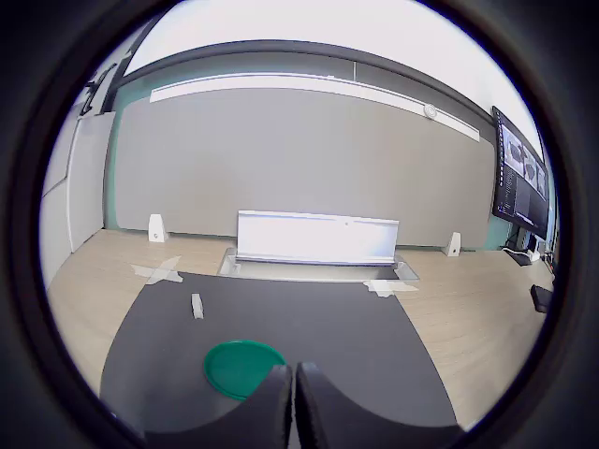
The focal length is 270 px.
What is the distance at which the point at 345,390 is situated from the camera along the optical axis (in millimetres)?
209

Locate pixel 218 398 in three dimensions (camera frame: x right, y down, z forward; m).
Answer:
(-0.078, 0.156, 0.180)

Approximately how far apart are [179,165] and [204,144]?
67 millimetres

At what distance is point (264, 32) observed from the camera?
1.254 ft

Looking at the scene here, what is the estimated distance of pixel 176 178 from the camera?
457 mm

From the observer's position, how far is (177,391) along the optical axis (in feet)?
0.555

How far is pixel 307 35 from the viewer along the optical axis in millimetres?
390

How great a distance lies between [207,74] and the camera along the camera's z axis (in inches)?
17.22

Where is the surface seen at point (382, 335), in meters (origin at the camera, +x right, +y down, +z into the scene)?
(0.100, 0.130, 0.295)

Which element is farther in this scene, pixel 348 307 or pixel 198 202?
pixel 198 202

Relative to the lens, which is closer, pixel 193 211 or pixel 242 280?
pixel 242 280

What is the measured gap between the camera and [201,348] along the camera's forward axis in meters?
0.244

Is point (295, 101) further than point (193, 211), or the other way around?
point (193, 211)

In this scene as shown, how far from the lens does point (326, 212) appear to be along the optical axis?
0.505 m

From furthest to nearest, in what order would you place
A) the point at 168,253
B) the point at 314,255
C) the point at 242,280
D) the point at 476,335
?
the point at 314,255
the point at 168,253
the point at 242,280
the point at 476,335

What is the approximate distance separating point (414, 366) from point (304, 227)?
1.092 feet

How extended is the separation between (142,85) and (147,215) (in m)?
0.373

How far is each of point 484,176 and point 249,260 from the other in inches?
24.16

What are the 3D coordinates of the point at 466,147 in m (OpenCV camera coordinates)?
(0.397, -0.205, 0.468)

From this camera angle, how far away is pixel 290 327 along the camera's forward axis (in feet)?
0.997

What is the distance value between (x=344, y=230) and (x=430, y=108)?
0.340m

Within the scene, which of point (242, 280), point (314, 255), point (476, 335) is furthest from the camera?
point (314, 255)

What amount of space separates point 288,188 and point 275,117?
5.44 inches
